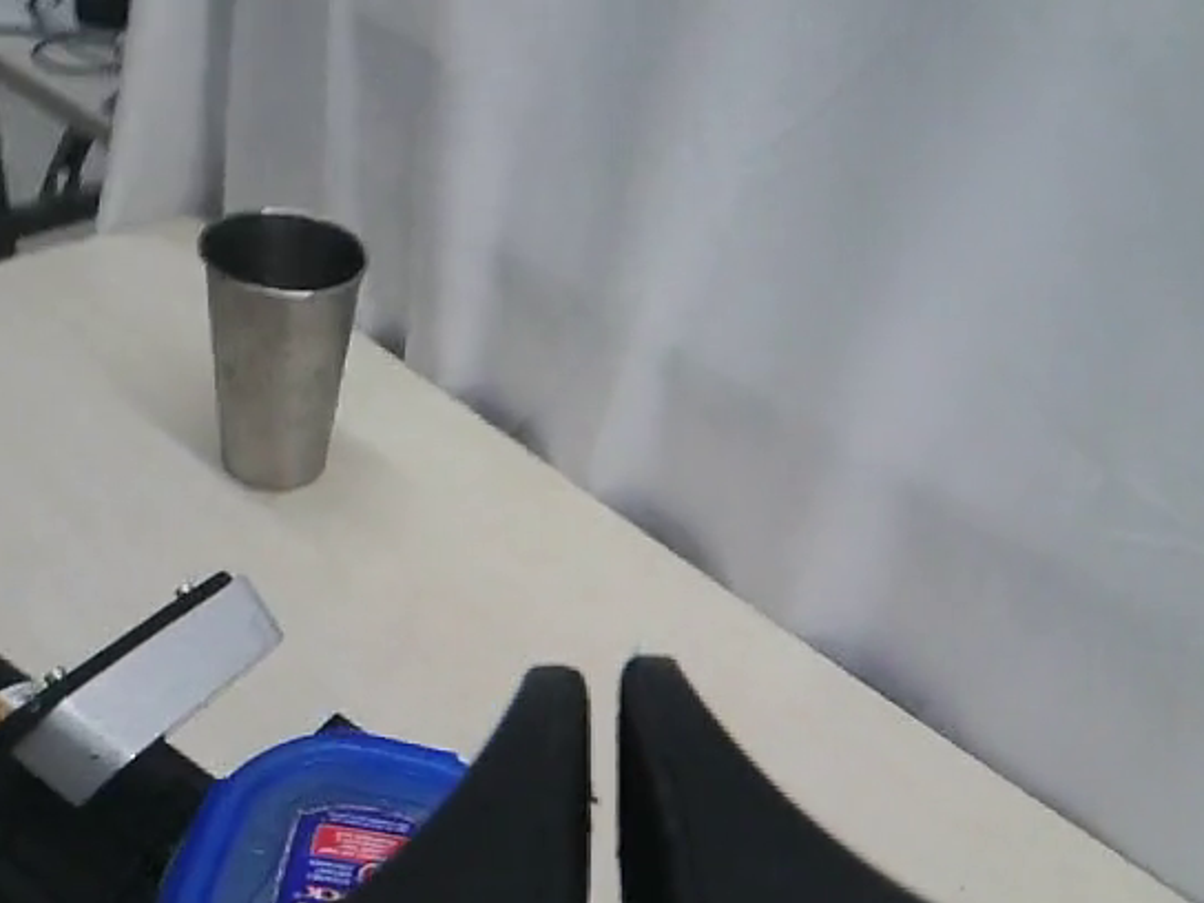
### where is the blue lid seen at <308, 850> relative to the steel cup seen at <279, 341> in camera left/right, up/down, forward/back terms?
right by 0.092 m, down by 0.180 m and back by 0.329 m

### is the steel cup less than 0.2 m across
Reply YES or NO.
YES

